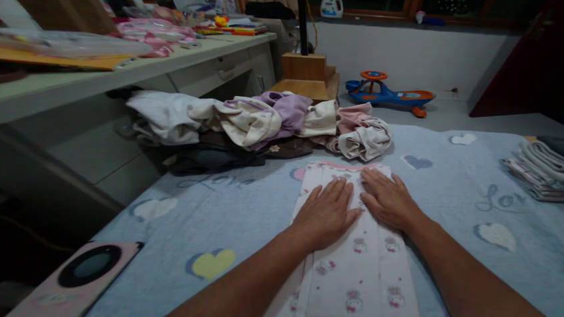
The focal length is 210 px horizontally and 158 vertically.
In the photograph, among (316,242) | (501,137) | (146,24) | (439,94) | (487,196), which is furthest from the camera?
(439,94)

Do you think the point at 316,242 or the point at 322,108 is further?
the point at 322,108

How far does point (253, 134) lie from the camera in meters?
0.45

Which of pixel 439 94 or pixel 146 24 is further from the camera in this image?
pixel 439 94

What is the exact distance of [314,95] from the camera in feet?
2.50

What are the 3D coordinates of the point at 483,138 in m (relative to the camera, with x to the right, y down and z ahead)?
(0.579, -0.066, 0.471)

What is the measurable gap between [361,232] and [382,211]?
57mm

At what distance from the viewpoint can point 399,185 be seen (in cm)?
38.5

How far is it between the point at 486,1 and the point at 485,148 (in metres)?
2.20

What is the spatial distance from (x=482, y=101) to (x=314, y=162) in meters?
1.99

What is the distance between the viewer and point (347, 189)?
0.41 meters

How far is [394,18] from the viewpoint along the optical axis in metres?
1.38

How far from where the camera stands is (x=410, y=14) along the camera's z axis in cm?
130.4

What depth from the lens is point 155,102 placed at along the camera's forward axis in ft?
1.53

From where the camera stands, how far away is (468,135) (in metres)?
0.50

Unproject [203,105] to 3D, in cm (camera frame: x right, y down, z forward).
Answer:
(-15.5, -14.7, 47.1)

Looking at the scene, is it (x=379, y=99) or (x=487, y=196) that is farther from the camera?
(x=379, y=99)

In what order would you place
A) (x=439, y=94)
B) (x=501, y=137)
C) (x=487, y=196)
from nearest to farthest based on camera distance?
(x=487, y=196)
(x=501, y=137)
(x=439, y=94)

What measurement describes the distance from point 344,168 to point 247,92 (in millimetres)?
864

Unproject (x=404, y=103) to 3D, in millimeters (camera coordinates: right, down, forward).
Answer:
(1093, -662, 1616)

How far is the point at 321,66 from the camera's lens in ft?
2.78

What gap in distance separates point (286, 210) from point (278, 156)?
175 mm

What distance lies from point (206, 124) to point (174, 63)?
213mm
